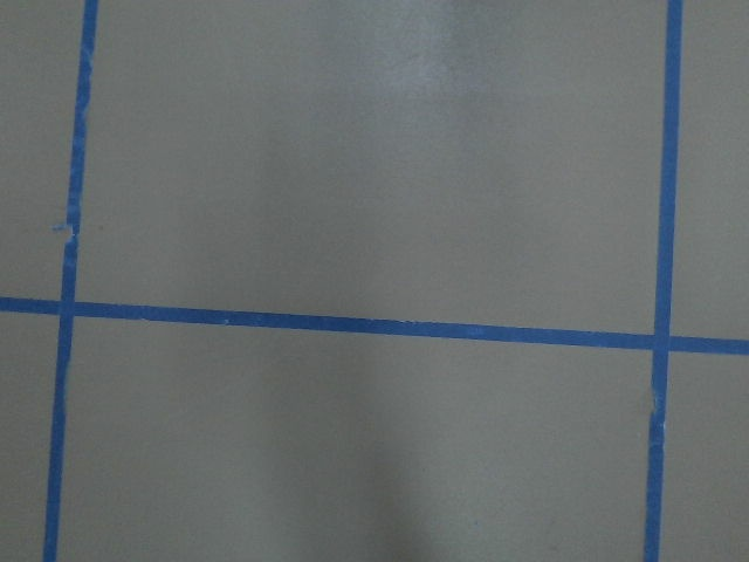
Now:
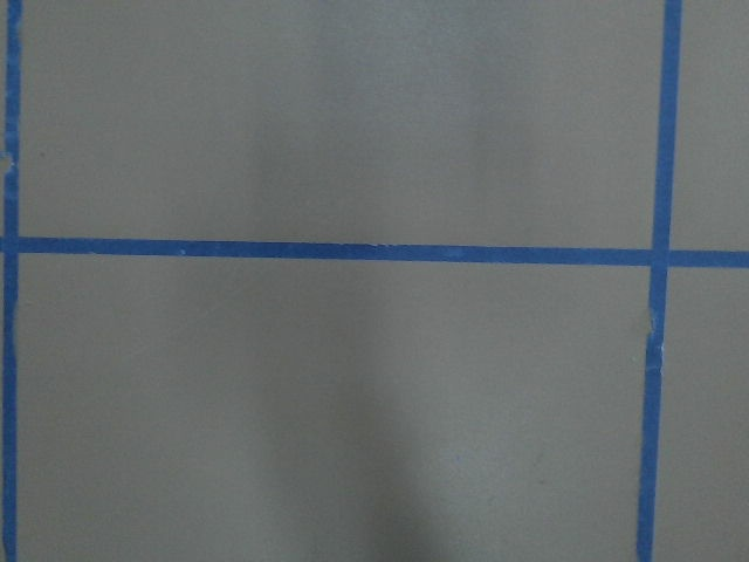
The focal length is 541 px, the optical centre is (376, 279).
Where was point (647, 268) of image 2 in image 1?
[650, 352]
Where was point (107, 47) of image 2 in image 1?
[166, 134]
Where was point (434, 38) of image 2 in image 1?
[461, 138]
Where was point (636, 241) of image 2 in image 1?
[638, 327]
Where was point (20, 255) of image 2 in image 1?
[75, 318]
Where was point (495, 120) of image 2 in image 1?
[514, 212]
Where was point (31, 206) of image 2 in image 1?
[87, 274]
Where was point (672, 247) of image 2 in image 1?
[672, 333]
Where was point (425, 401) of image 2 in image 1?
[444, 467]
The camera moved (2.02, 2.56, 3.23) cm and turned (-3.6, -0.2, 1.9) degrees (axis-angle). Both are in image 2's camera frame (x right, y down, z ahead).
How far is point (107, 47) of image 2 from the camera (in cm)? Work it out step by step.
Match in image 1: (166, 134)
Lens distortion: small
Corrected for the turn = (166, 134) rotated by (3.6, 0.2, -1.9) degrees = (159, 104)
Shift in y = 104 − 47 = 57 px
Pixels from centre = 104 − 279 = -175 px
Depth = (focal length × move down − pixels from centre × move ahead) / shift = (541 × 2.56 − (-175) × 3.23) / 57 = (1384.96 − (-565.25)) / 57 = 1950.21 / 57 = 34.2 cm
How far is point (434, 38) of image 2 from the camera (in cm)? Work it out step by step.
Match in image 1: (461, 138)
Lens distortion: small
Corrected for the turn = (461, 138) rotated by (3.6, 0.2, -1.9) degrees = (459, 98)
Shift in y = 98 − 38 = 60 px
Pixels from centre = 98 − 279 = -181 px
Depth = (focal length × move down − pixels from centre × move ahead) / shift = (541 × 2.56 − (-181) × 3.23) / 60 = (1384.96 − (-584.63)) / 60 = 1969.59 / 60 = 32.8 cm
